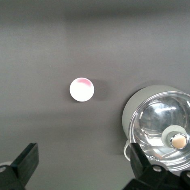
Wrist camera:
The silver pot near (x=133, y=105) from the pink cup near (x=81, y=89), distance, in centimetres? About 17.5 cm
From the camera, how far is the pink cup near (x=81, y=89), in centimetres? About 53.0 cm
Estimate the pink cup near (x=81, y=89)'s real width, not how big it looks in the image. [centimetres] About 8.1 cm
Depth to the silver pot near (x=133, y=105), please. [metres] About 0.497 m
